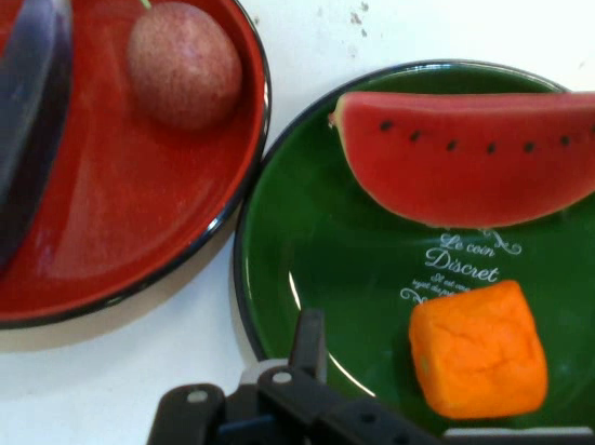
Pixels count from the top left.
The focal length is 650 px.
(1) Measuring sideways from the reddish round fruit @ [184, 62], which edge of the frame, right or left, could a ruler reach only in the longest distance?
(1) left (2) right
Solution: (2)
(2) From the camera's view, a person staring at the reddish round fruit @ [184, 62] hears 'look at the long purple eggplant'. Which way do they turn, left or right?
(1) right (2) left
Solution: (2)
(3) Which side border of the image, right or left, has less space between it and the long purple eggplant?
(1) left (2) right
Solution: (1)
